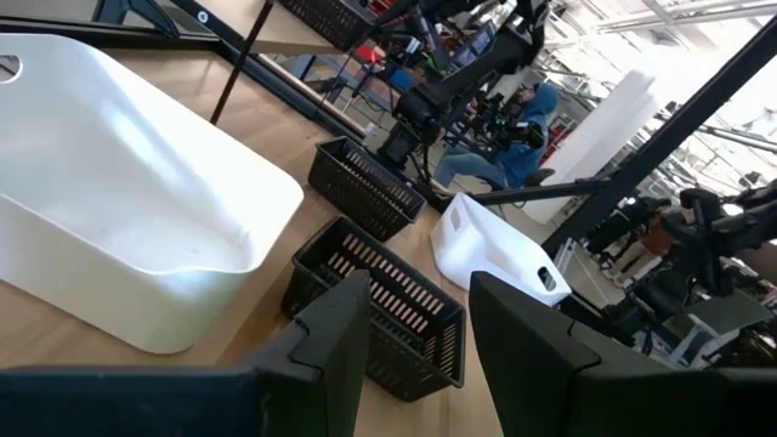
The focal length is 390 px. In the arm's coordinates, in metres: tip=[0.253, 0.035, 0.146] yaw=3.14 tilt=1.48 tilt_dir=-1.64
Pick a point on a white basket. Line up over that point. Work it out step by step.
White basket: at (478, 244)
Where the gripper would land: below the image
Offset right in the image ≈ 0.203 m
Offset up in the image ≈ 0.376 m
Image right, in the arm's axes = (cos(yaw), sin(yaw)) = (cos(3.14), sin(3.14)) = (-1.000, 0.002)
Image up, in the arm's axes = (-sin(yaw), cos(yaw)) = (-0.002, -1.000)
Move = offset right × image right + offset up × image up = 0.203 × (-1.000, 0.002) + 0.376 × (-0.002, -1.000) = (-0.204, -0.376) m
New position = tip + move = (0.253, 0.035) + (-0.204, -0.376) = (0.049, -0.341) m
Distance to move = √((-0.204)² + (-0.376)²) = 0.428 m
Lined up already (within 0.02 m)? 0.428 ≥ 0.02, so no
